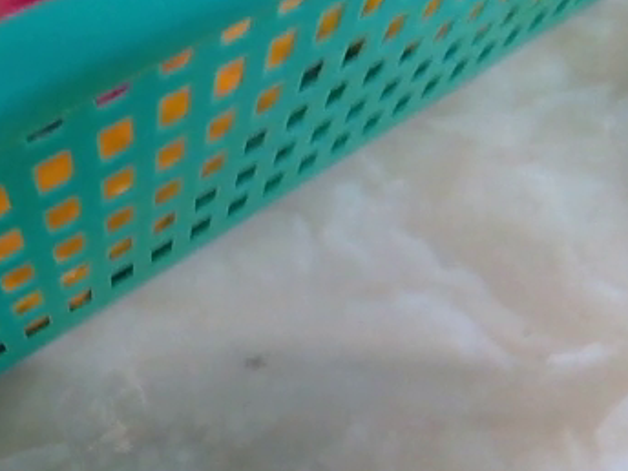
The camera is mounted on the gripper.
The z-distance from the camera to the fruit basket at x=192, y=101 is 11.1 centimeters.
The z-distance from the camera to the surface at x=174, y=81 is 10.2 centimeters.
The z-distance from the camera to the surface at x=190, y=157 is 12.8 centimeters.
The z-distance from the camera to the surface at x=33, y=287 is 12.8 centimeters.
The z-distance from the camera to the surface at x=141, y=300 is 17.4 centimeters.
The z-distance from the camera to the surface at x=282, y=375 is 16.6 centimeters.
